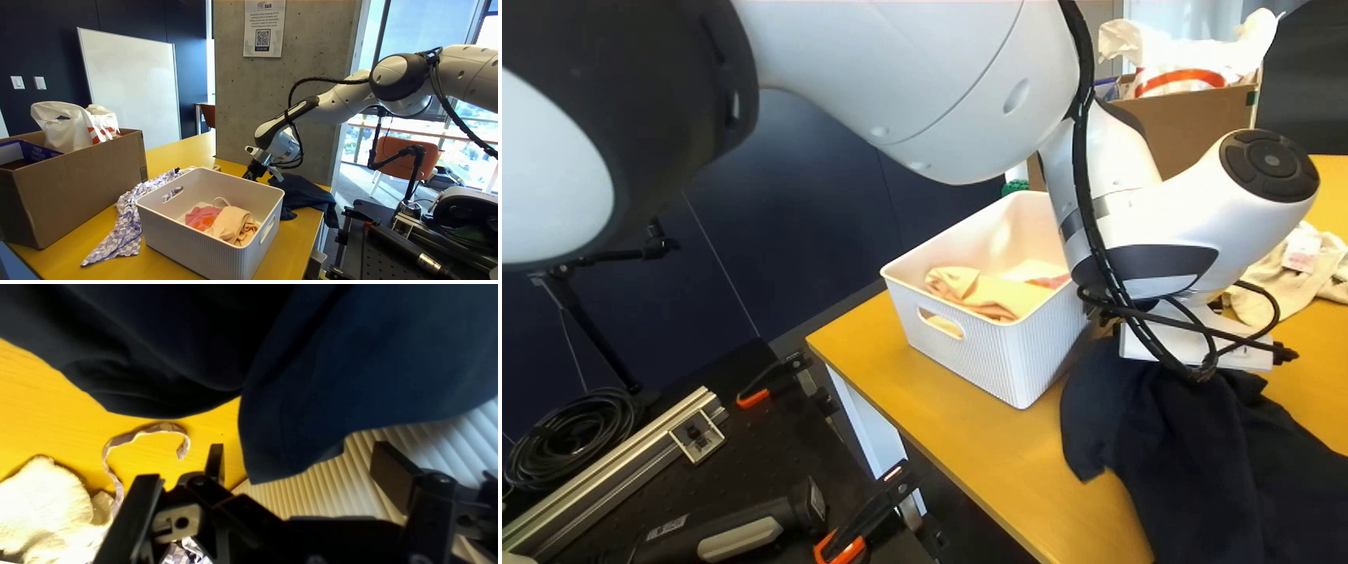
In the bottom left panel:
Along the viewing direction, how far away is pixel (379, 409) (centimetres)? Depth: 10.9 cm.
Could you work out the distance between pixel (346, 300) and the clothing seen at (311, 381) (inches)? About 1.2 in.
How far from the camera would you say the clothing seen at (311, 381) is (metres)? Its depth is about 0.104 m.
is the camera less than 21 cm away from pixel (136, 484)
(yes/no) yes
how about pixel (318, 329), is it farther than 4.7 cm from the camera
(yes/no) yes
